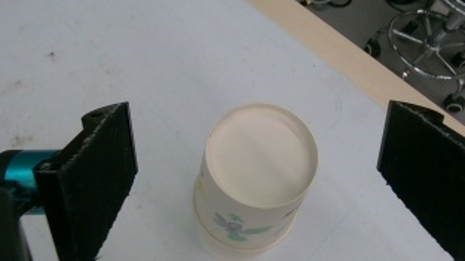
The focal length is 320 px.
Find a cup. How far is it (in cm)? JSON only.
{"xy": [259, 163], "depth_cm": 14.4}
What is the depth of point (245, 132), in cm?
15.1
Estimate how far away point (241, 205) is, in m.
0.138
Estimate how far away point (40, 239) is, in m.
0.294
